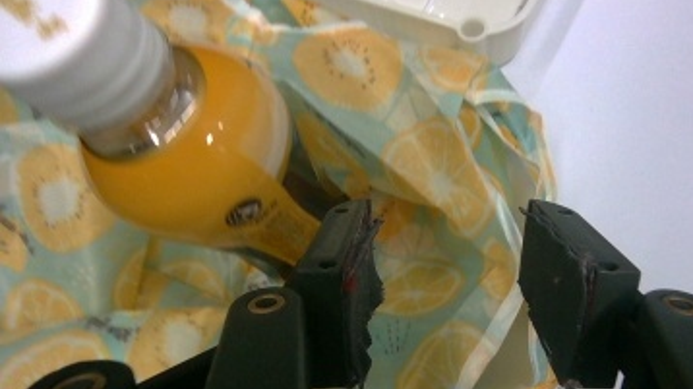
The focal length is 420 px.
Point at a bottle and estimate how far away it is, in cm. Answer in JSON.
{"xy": [175, 113], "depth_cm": 10.0}
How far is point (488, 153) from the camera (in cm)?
19.1
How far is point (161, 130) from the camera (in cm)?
9.9
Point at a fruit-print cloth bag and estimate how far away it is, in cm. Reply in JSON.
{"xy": [421, 128], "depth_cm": 17.4}
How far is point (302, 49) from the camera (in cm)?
18.3
